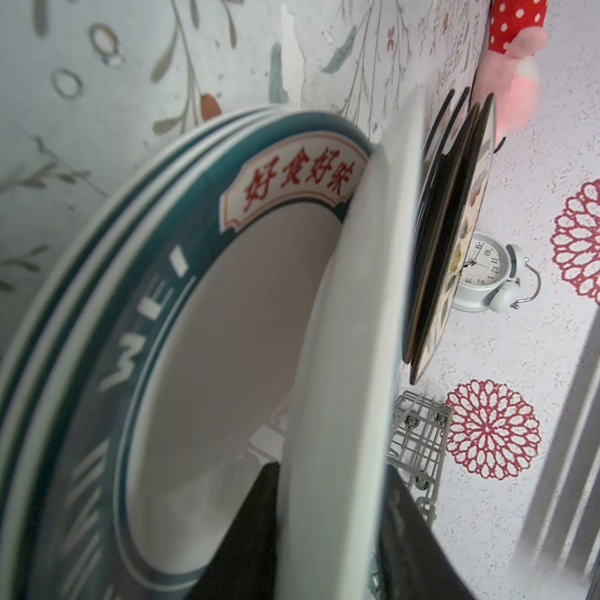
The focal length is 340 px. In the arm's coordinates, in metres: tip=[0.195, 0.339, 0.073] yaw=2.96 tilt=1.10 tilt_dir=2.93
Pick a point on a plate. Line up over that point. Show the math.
Plate: pixel (216, 230)
Spot straight below the gripper: (187, 411)
Error right in the image: about -0.001 m
Error up in the image: about 0.065 m
Image right, in the arm's axes = (cos(yaw), sin(yaw)) = (cos(2.96), sin(2.96)) = (-0.984, 0.181)
Image up, in the arm's axes = (-sin(yaw), cos(yaw)) = (-0.181, -0.984)
Move = error right * image right + error up * image up = -0.001 * (-0.984, 0.181) + 0.065 * (-0.181, -0.984) = (-0.011, -0.064) m
Target = tip + move = (0.195, 0.339) + (-0.011, -0.064) = (0.184, 0.275) m
Length of the move = sqrt((-0.011)^2 + (-0.064)^2) = 0.065 m
Lined up before moving (within 0.02 m)? 0.065 >= 0.02, so no
